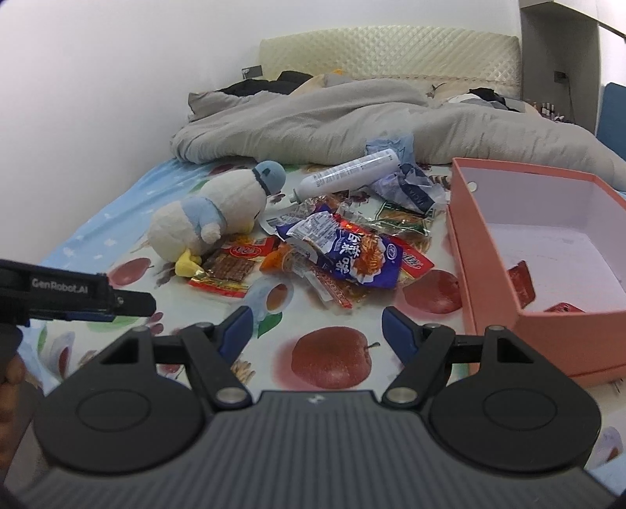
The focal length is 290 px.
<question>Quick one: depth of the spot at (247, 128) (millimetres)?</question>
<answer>735 mm</answer>
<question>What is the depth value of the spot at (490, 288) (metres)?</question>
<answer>0.216 m</answer>
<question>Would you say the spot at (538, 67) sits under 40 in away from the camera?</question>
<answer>No</answer>
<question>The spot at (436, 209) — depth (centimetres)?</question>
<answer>48.7 cm</answer>
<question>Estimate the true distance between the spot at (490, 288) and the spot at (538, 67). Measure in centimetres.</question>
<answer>207.5 cm</answer>
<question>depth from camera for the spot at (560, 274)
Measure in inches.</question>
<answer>12.2 in</answer>
